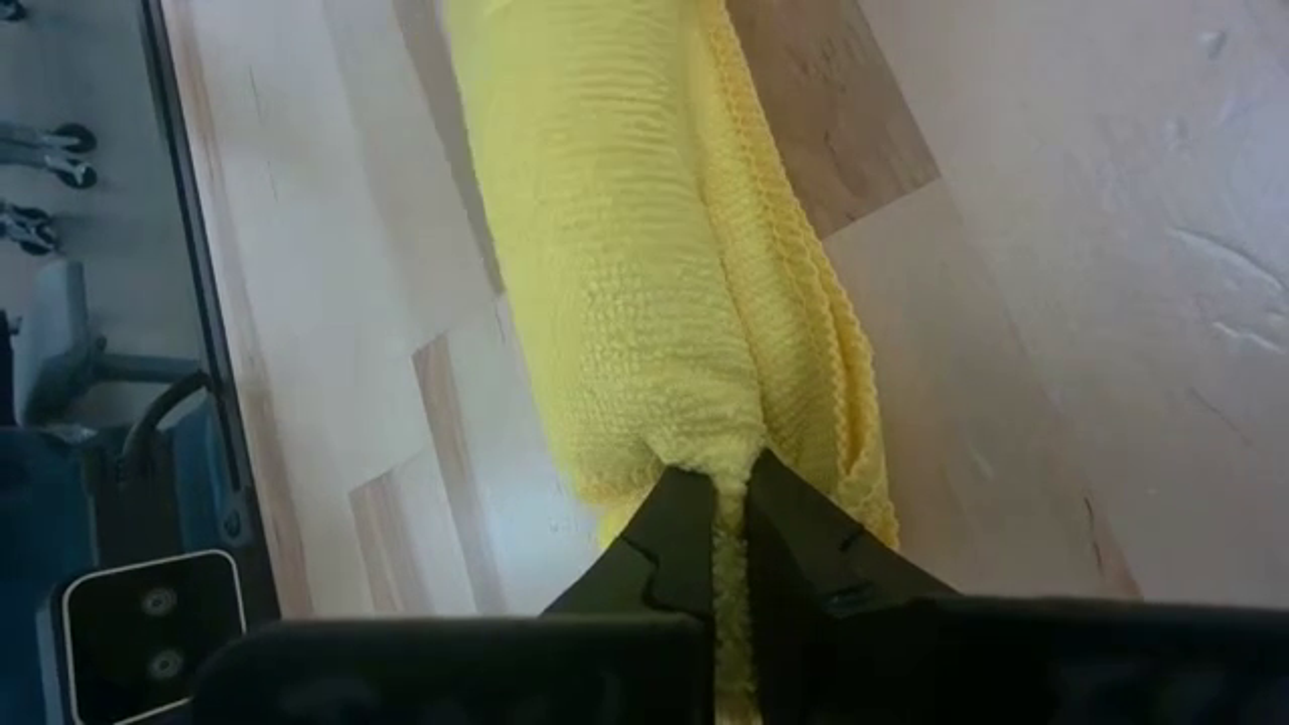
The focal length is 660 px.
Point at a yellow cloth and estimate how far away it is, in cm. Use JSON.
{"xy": [695, 345], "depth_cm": 9.9}
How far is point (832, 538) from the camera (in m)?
0.073
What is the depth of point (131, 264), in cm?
25.9
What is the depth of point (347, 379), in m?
0.198
